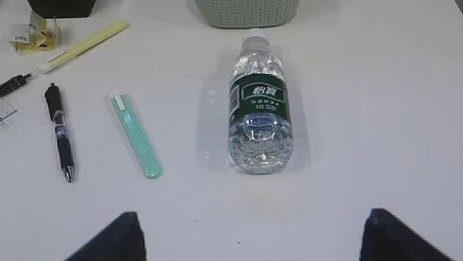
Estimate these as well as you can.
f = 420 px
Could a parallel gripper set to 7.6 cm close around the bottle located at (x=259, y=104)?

Yep

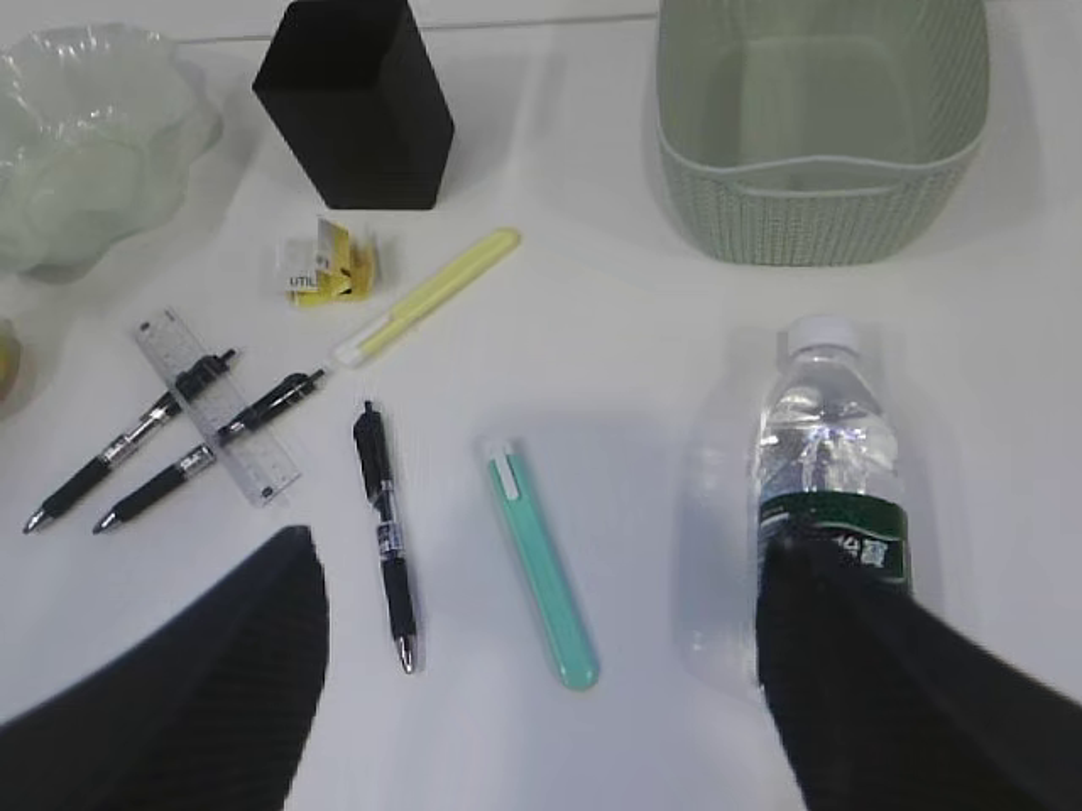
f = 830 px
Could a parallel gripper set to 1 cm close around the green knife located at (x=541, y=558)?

Nope

